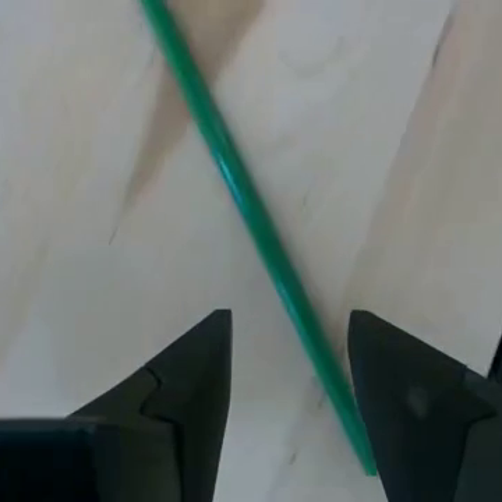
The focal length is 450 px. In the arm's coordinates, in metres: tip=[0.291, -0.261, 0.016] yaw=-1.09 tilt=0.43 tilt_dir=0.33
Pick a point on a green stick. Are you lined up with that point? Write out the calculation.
Green stick: pixel (175, 48)
Spot straight below the gripper: (284, 324)
Error right in the image ≈ -0.033 m
Error up in the image ≈ 0.084 m
Image right, in the arm's axes = (cos(yaw), sin(yaw)) = (cos(-1.09), sin(-1.09)) = (0.462, -0.887)
Image up, in the arm's axes = (-sin(yaw), cos(yaw)) = (0.887, 0.462)
Move = error right * image right + error up * image up = -0.033 * (0.462, -0.887) + 0.084 * (0.887, 0.462) = (0.059, 0.068) m
New position = tip + move = (0.291, -0.261) + (0.059, 0.068) = (0.350, -0.193) m
Distance to move = sqrt(0.059^2 + 0.068^2) = 0.090 m
Lined up (within 0.02 m)? 0.090 >= 0.02, so no
